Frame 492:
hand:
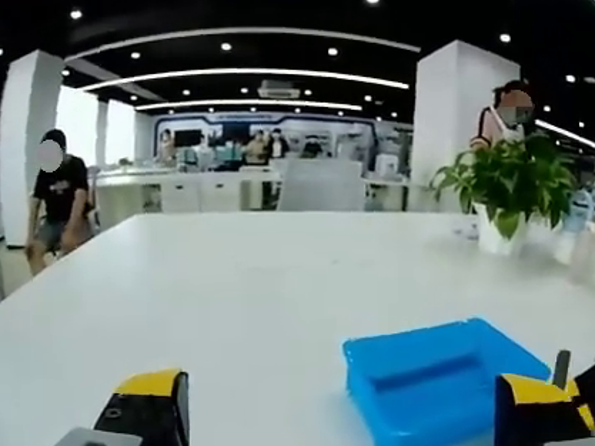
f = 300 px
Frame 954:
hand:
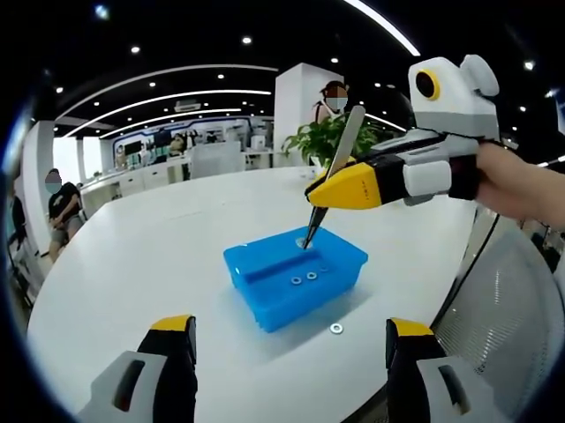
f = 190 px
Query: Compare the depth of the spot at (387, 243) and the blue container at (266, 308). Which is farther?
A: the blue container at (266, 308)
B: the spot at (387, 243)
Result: B
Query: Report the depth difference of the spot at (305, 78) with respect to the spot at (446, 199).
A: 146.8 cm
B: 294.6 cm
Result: A
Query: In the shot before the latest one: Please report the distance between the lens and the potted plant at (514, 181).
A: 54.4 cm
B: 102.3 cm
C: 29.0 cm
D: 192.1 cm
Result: A
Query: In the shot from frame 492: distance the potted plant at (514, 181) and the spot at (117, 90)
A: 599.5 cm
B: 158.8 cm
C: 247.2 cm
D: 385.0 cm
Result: A
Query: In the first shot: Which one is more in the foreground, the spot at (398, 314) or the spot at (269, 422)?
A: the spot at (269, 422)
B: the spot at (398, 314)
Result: A
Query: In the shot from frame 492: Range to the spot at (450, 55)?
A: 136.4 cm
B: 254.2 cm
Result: B
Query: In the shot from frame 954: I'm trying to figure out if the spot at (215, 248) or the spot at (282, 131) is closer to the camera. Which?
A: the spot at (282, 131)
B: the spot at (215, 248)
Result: B
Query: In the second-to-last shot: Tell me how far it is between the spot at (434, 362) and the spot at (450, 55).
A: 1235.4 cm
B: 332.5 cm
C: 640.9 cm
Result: B
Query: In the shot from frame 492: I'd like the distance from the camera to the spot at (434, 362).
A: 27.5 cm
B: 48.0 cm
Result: A
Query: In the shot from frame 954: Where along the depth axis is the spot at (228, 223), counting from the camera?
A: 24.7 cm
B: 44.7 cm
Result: B
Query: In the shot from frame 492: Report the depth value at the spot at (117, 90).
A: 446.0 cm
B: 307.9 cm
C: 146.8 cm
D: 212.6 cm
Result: A
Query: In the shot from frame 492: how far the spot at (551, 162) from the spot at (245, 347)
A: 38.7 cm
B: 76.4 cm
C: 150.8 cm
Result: B
